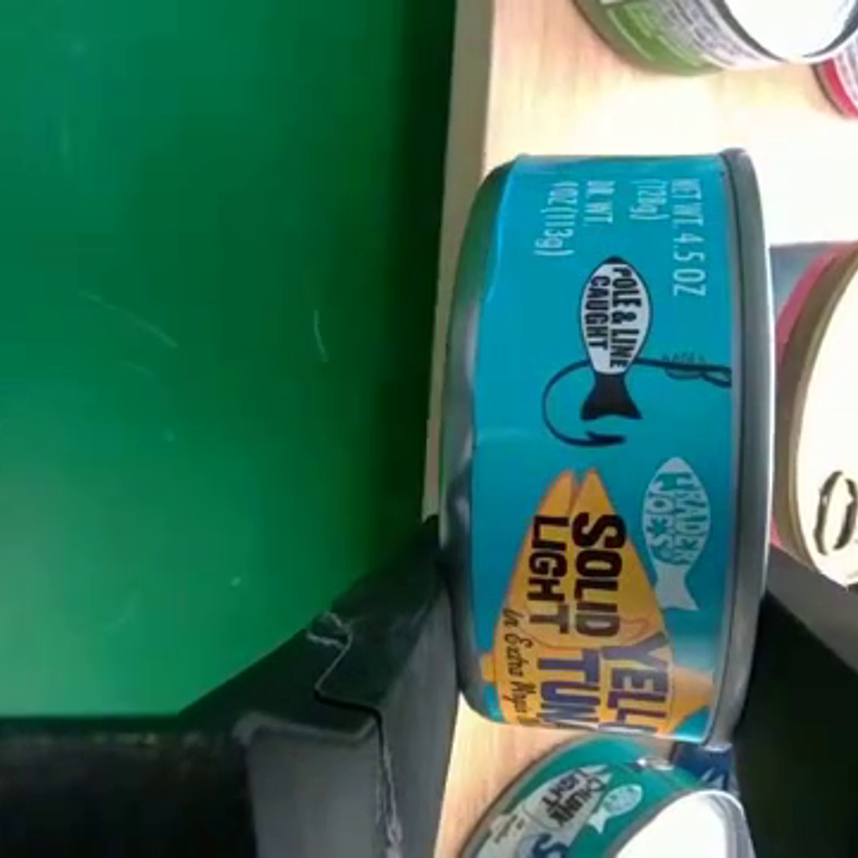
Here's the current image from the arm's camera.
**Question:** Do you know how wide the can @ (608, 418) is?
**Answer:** Looks like 3.5 centimetres.

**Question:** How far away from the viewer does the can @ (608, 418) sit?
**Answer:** About 8.2 centimetres from the camera.

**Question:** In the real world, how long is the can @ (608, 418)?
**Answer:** Looks like 6.9 centimetres.

